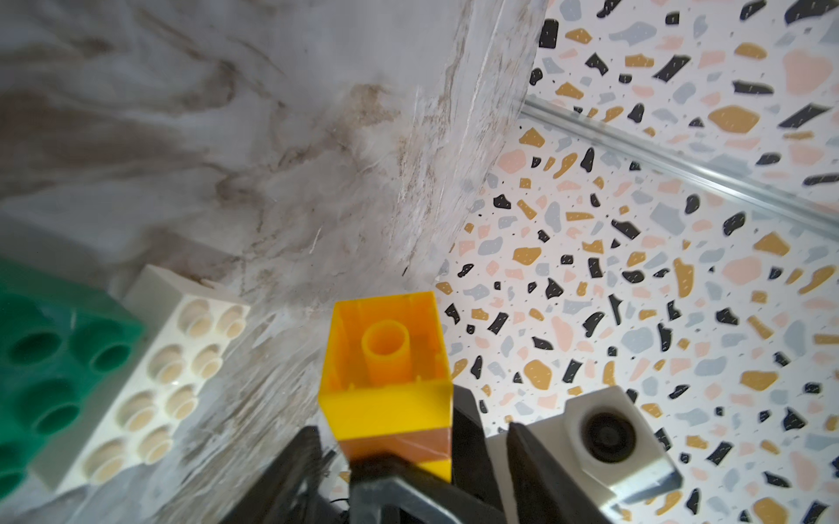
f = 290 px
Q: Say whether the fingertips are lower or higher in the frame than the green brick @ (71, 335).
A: lower
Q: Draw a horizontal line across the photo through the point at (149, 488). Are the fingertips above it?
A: yes
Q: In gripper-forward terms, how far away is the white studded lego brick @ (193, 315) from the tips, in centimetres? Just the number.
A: 1.7
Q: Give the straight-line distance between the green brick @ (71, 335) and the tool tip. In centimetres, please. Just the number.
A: 9.3
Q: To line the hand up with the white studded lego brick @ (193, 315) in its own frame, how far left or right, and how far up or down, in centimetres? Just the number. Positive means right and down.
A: -7.2, -3.3
